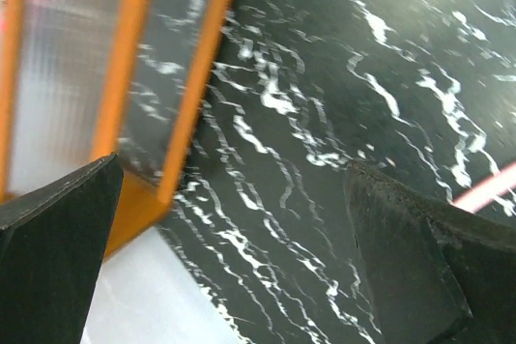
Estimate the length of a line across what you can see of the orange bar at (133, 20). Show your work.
Actual size: about 2.0 cm
Endpoints: (119, 18), (144, 23)
Size in the image = sqrt((144 - 119)^2 + (23 - 18)^2) = 25 px
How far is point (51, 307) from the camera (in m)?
0.10
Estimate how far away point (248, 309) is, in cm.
49.2
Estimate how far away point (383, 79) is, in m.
0.37
